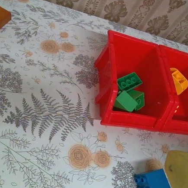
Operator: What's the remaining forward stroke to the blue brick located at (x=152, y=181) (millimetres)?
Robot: 115
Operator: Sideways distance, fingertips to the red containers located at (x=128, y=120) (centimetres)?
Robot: 8.8 to the right
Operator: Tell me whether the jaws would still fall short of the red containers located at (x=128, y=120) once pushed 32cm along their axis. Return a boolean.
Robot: False
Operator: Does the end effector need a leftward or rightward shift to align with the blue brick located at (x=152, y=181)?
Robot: right
